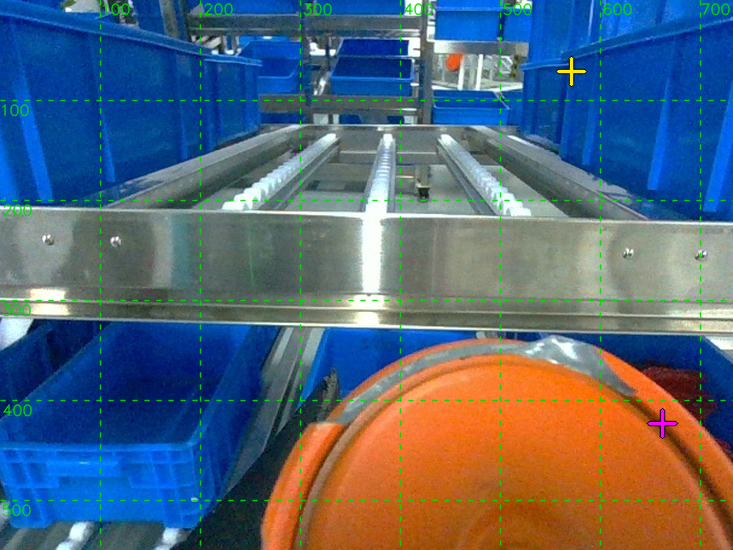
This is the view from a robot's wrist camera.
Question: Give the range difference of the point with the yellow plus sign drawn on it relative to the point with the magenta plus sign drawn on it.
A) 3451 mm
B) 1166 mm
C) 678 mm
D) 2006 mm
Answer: C

